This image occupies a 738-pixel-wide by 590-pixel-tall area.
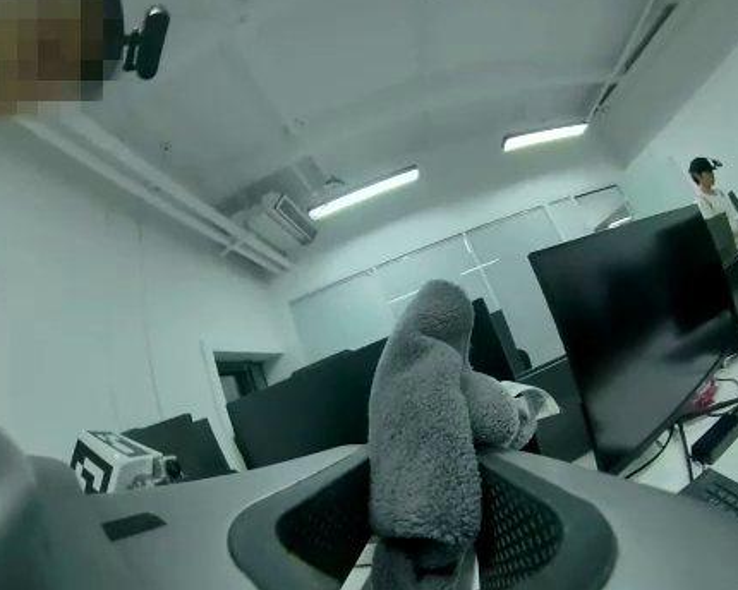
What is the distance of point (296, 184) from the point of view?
3.163 meters

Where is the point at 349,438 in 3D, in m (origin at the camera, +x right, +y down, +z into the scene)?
(-0.037, 0.223, 0.377)

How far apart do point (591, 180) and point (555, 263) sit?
407.6cm

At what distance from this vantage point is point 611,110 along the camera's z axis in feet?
7.741

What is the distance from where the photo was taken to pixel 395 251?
317.5 centimetres

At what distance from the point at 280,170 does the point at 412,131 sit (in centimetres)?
161.8

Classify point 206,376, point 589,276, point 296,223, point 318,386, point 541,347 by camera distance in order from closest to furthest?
point 589,276 < point 318,386 < point 206,376 < point 541,347 < point 296,223

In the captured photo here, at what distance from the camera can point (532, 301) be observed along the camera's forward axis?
8.621 ft

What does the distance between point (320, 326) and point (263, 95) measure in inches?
98.23

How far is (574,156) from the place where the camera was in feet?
9.378

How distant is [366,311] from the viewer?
312.2 centimetres

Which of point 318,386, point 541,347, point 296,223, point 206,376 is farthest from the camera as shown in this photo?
point 296,223

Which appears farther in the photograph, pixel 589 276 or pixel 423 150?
pixel 423 150

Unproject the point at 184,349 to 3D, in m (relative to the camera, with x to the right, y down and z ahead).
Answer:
(-1.467, 0.393, 1.875)

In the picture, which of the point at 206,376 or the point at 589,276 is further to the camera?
the point at 206,376

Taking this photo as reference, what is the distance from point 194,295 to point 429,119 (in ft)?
10.233

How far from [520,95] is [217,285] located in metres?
4.162

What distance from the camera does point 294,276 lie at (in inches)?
135.62

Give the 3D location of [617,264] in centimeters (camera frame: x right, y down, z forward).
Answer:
(39.1, -5.8, 30.1)

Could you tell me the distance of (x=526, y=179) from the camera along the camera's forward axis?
2.966 meters

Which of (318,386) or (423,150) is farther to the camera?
(423,150)

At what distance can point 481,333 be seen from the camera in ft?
1.031

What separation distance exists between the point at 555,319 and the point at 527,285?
287.7 centimetres
